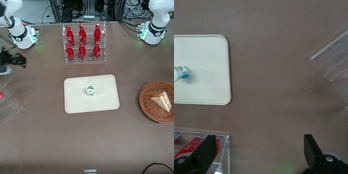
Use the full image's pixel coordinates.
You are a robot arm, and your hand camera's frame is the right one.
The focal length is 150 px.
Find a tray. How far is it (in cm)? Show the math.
Pixel: (214, 60)
Edge pixels: (187, 35), (187, 103)
Size in the image = 103 - 35 = 68 px
Physical size ~ 27.1 cm
Distance from the camera = focal length * physical size / size in the image = 150 * 27.1 / 68 = 59.8 cm
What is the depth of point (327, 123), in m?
0.584
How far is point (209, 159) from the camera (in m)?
0.123
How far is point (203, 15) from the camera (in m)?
0.531
